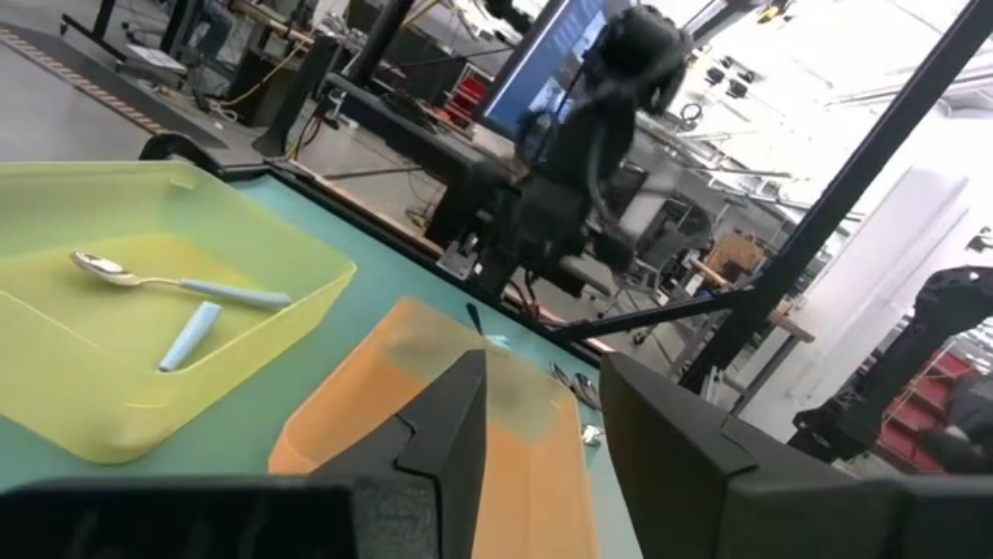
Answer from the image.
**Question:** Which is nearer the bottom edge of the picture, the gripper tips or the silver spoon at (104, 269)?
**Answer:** the gripper tips

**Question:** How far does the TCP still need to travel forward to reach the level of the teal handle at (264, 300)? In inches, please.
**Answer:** 12.4 inches

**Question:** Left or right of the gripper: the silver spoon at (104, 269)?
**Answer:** left

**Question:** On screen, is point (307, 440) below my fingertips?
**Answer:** yes

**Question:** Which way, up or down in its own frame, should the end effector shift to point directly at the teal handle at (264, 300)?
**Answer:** down

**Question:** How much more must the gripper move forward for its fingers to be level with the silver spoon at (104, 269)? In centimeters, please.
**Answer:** 24.7 centimeters

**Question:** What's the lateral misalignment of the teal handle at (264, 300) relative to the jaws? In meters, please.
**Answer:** left: 0.221 meters

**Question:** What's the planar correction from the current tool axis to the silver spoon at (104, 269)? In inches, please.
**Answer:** left: 11.8 inches and down: 2.3 inches

